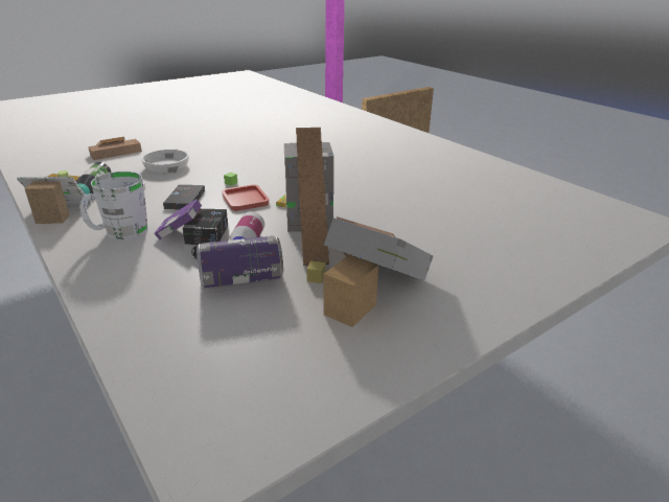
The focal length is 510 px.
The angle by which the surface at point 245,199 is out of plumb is 85°.
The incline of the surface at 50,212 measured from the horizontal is 90°.
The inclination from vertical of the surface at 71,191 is 34°.
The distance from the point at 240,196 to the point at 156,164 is 23.3 centimeters.
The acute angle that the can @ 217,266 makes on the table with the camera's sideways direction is 14°.
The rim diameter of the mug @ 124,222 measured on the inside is 7.9 centimeters.
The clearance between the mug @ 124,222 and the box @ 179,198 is 6.4 centimeters.
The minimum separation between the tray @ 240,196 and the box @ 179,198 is 4.2 centimeters.
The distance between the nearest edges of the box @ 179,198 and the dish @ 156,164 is 9.2 centimeters.
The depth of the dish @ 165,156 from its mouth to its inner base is 2.0 centimeters.
